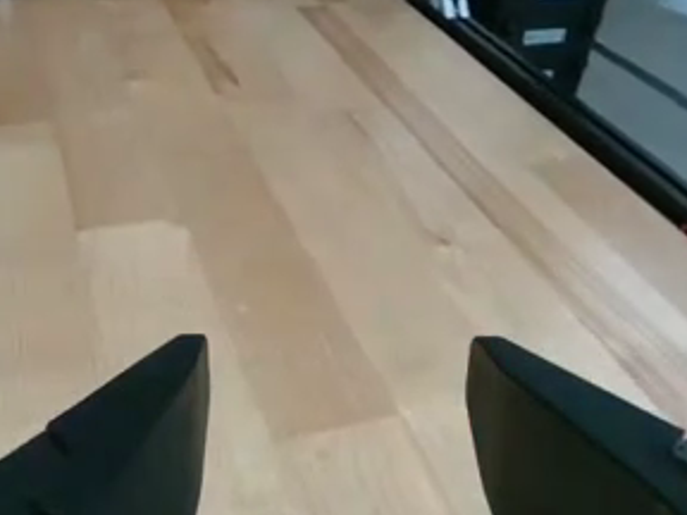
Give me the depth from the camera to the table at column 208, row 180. around 0.375 metres
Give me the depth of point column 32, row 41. around 0.472 metres
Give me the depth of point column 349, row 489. around 0.249 metres
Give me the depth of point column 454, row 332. around 0.314 metres
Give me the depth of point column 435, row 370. around 0.296 metres
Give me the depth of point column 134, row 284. around 0.309 metres
